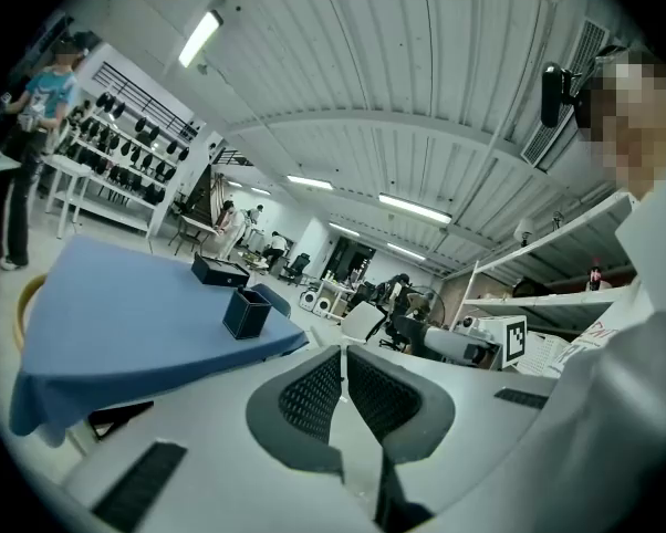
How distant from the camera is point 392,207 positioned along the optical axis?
133.66 inches

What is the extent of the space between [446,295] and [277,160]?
5.888 metres

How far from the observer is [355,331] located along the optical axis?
1.835 metres

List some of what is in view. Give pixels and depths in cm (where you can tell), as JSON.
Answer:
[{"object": "black square pen holder", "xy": [247, 313], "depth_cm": 41.8}, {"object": "blue table", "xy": [118, 315]}, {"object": "flat black box", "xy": [218, 271], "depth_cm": 64.5}]

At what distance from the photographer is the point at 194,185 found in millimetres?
3869

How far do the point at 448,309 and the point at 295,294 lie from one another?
4029 millimetres

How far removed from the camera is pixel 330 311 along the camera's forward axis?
142.84 inches

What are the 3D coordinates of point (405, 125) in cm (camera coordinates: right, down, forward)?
(74.4, -148.6, 134.7)

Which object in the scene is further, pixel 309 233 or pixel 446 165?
pixel 309 233

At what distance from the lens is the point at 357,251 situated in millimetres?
4681

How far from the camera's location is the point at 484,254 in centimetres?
306.7

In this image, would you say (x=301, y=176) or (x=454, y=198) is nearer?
(x=454, y=198)

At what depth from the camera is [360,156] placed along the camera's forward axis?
8.007ft

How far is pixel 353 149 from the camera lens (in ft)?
7.715

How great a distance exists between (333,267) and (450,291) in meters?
3.467

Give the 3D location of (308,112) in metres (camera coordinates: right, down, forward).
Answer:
(-0.367, -2.140, 1.817)

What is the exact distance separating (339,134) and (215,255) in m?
3.376

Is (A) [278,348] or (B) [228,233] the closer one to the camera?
(A) [278,348]
